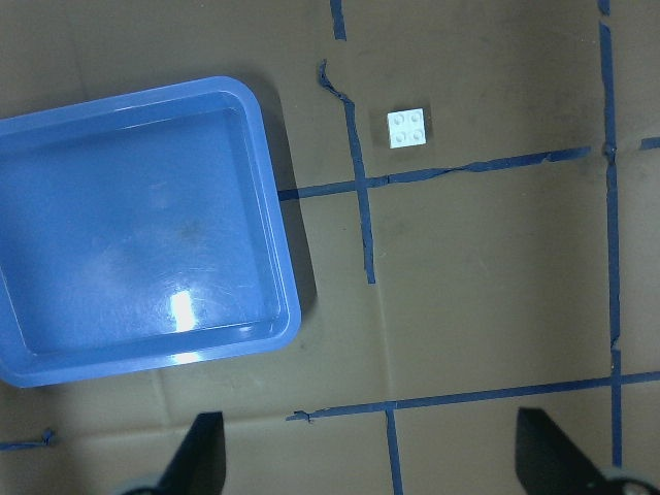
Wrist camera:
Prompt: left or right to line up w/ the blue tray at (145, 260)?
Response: left

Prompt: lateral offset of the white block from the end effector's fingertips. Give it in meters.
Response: right by 0.055

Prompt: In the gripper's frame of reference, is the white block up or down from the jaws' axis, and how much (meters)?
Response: up by 0.132

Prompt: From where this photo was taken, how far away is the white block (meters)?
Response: 0.434

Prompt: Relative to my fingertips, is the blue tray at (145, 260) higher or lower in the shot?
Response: higher

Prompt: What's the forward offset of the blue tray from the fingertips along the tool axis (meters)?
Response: 0.335

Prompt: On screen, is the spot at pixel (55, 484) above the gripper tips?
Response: no

